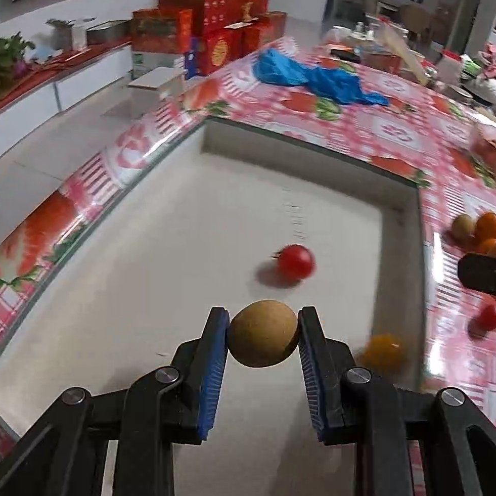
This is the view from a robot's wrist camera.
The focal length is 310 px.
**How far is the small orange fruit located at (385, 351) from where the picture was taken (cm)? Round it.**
16 centimeters

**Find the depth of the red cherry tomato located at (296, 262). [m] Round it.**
0.19 meters

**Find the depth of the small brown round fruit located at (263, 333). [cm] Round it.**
10 centimeters

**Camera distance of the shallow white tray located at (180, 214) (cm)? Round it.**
23 centimeters

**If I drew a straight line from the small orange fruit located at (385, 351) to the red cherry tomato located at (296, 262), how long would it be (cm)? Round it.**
8 centimeters

